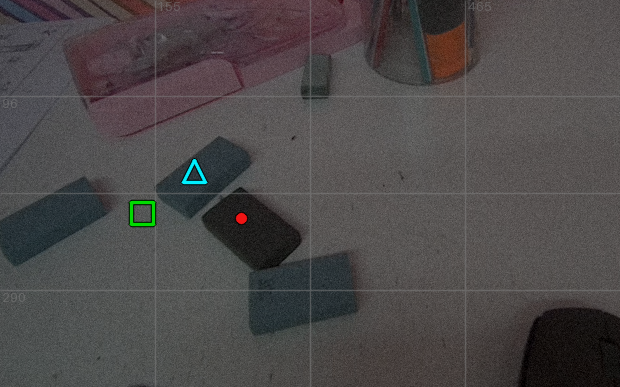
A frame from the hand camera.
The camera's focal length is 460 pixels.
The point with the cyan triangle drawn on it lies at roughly 279 mm from the camera.
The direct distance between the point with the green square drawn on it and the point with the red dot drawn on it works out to 59 mm.
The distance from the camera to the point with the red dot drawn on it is 250 mm.
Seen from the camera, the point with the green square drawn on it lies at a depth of 274 mm.
